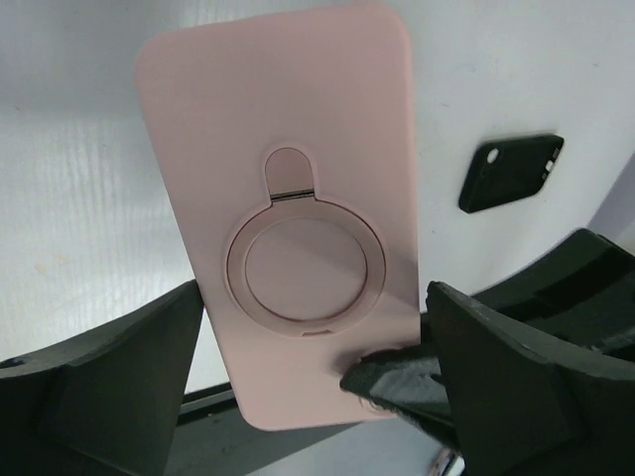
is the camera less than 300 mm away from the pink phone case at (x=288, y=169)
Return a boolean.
True

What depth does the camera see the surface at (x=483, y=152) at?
The depth is 375 mm.

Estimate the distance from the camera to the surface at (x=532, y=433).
Depth: 77 mm.

